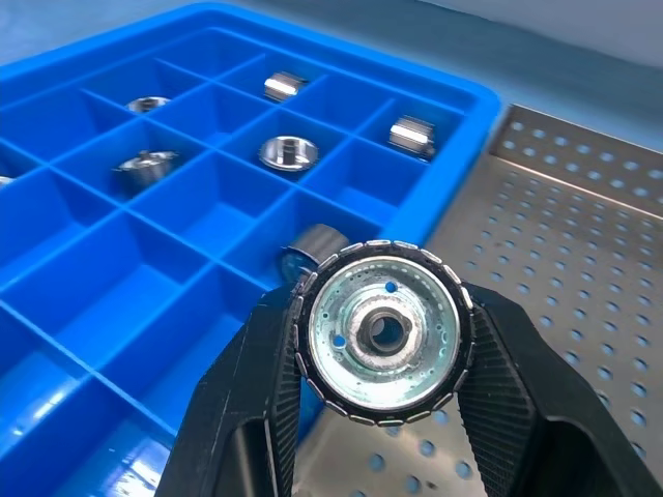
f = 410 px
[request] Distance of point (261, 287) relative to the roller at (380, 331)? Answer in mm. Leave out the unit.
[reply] 81
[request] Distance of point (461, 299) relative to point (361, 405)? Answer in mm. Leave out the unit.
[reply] 29
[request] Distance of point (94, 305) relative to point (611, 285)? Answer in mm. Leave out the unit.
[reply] 272
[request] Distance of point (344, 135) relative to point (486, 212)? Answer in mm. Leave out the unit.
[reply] 103
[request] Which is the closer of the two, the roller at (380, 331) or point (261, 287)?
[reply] roller at (380, 331)
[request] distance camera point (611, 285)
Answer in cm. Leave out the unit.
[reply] 23.0
